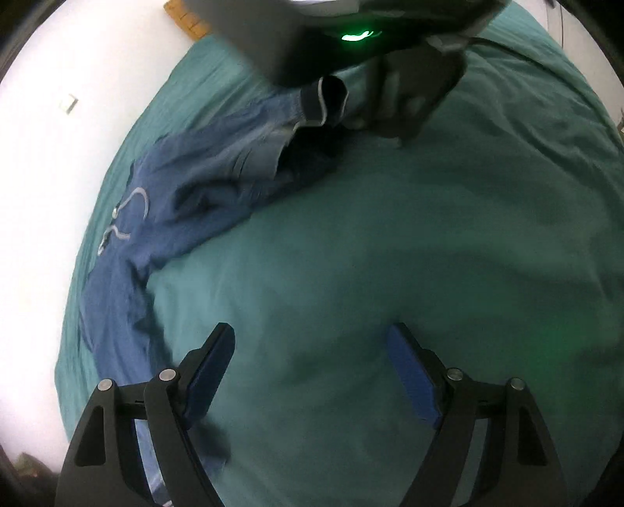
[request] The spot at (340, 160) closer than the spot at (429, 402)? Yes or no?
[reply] No.
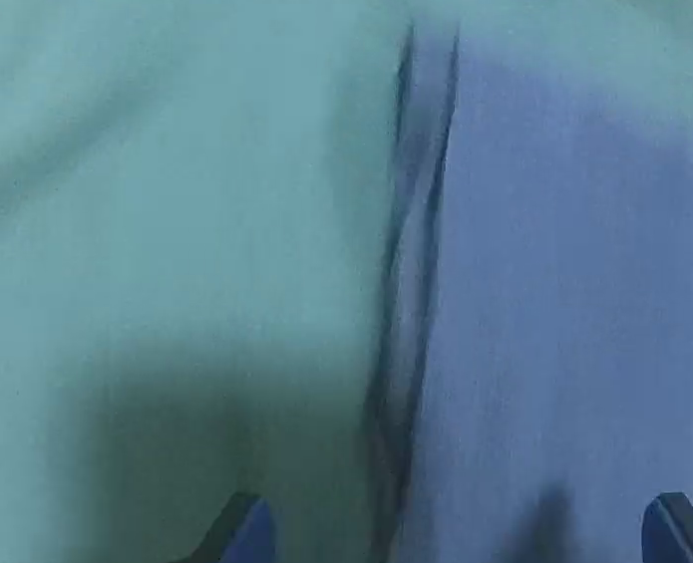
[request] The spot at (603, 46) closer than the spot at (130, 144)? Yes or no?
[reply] No.
